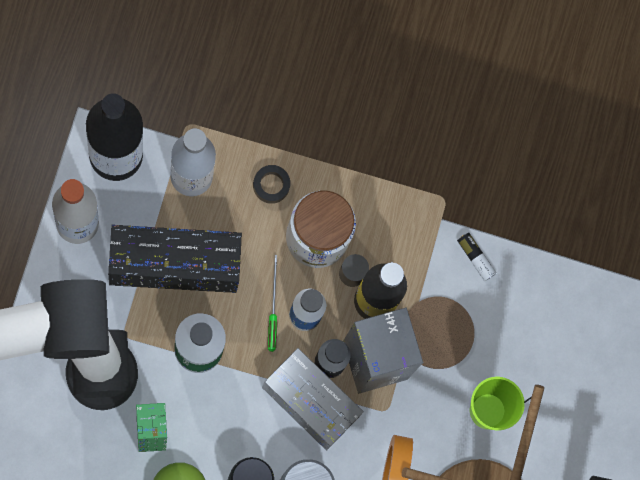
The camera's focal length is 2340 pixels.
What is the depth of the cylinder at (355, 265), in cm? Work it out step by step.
Real size ≈ 4.5 cm
Edge pixels: (345, 283), (361, 256)
Size in the image = √((361 − 345)² + (283 − 256)²) = 31 px
Distance = focal length × real size ÷ size in the image = 2340 × 4.5 ÷ 31 = 339.7 cm
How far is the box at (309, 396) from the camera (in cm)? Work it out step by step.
Real size ≈ 12.2 cm
Edge pixels: (279, 367), (344, 430)
Size in the image = √((344 − 279)² + (430 − 367)²) = 91 px
Distance = focal length × real size ÷ size in the image = 2340 × 12.2 ÷ 91 = 313.7 cm
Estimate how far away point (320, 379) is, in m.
3.20
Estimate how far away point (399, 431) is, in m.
3.26
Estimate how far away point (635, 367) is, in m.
3.30
